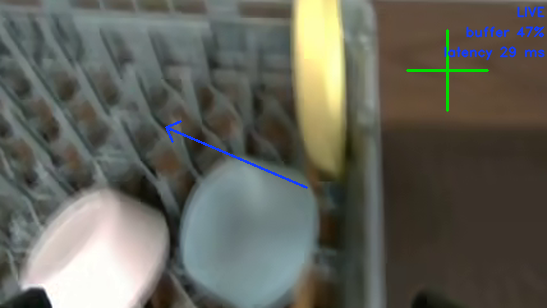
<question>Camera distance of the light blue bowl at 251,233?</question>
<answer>About 30.3cm.</answer>
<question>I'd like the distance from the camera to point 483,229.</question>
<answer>About 40.5cm.</answer>
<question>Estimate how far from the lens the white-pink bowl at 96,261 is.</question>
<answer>About 26.5cm.</answer>
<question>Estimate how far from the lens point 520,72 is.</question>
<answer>About 50.6cm.</answer>
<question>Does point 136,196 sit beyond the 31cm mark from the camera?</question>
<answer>Yes.</answer>
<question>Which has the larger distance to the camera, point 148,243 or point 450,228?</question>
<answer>Point 450,228.</answer>
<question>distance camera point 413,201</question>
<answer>About 41.7cm.</answer>
